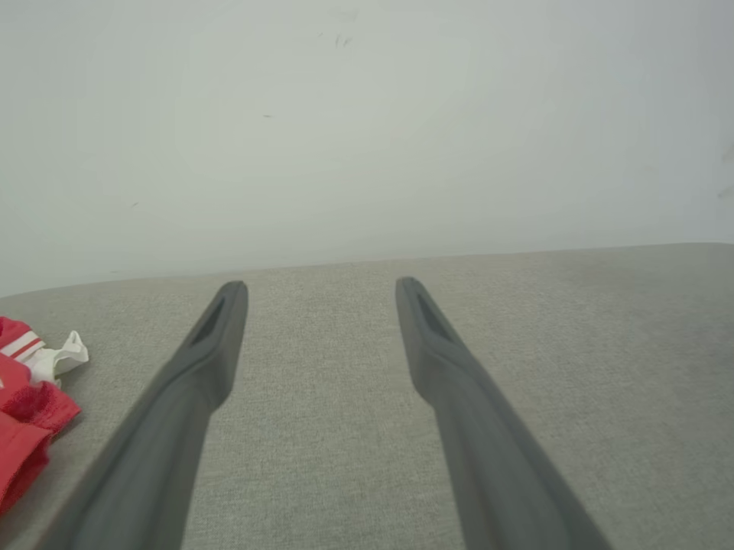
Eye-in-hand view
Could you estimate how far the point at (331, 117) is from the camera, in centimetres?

I'd estimate 52.4 centimetres.

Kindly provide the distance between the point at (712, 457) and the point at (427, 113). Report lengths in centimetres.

roughly 48.2 centimetres

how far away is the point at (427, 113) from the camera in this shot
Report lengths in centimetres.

The camera is 54.7 centimetres from the point at (427, 113).

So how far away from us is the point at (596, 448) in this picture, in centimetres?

Around 24.2 centimetres.

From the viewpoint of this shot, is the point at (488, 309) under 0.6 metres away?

Yes.

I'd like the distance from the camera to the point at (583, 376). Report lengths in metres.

Somewhere near 0.293 metres.

